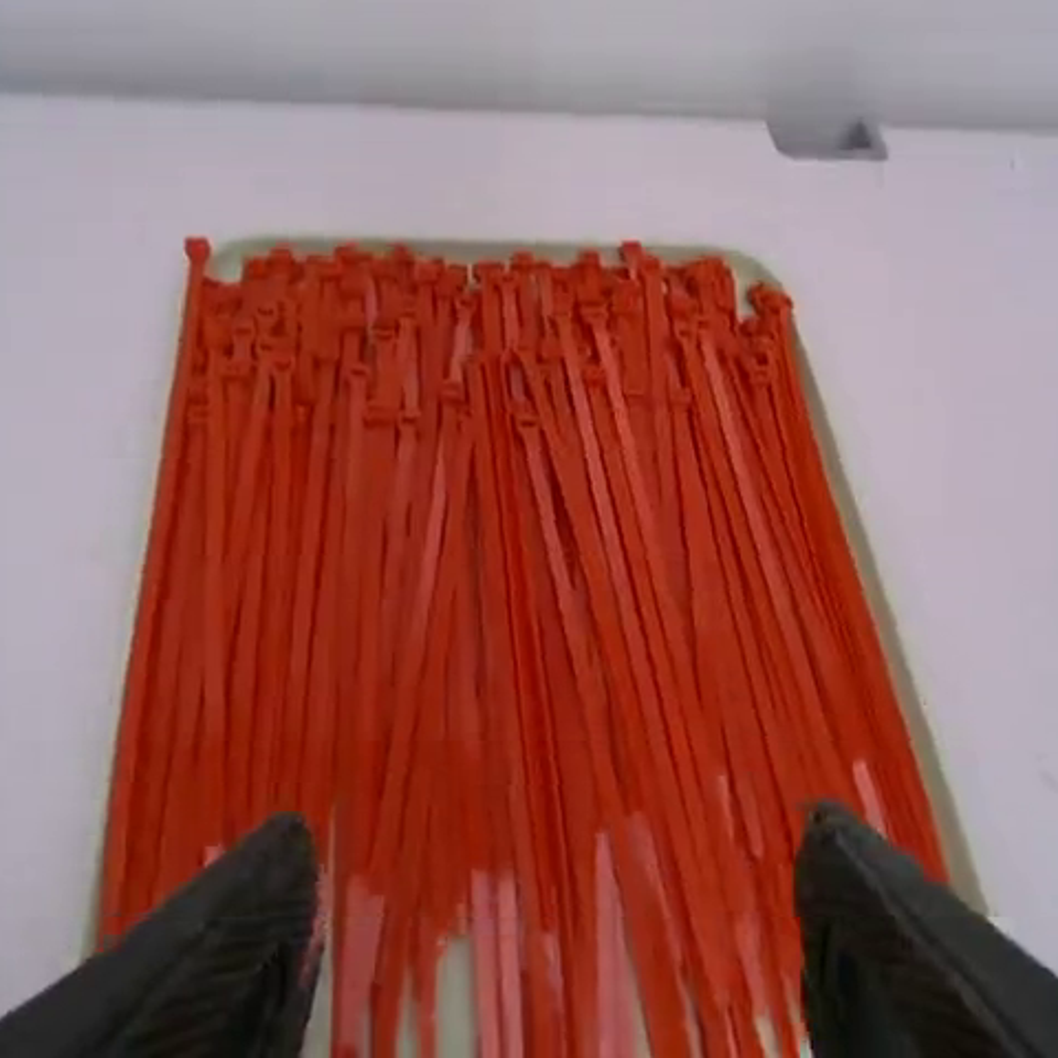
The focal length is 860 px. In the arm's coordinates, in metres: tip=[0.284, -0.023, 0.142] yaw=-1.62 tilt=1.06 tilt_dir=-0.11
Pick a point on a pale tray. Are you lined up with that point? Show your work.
Pale tray: at (887, 627)
Where the gripper would land, going straight down: (496, 1012)
Offset right in the image ~ 0.138 m
Offset up in the image ~ 0.125 m
Image right, in the arm's axes = (cos(yaw), sin(yaw)) = (cos(-1.62), sin(-1.62)) = (-0.049, -0.999)
Image up, in the arm's axes = (-sin(yaw), cos(yaw)) = (0.999, -0.049)
Move = offset right * image right + offset up * image up = 0.138 * (-0.049, -0.999) + 0.125 * (0.999, -0.049) = (0.118, -0.144) m
Target = tip + move = (0.284, -0.023) + (0.118, -0.144) = (0.402, -0.167) m
Distance to move = sqrt(0.118**2 + (-0.144)**2) = 0.186 m
Lined up (within 0.02 m)? 0.186 >= 0.02, so no
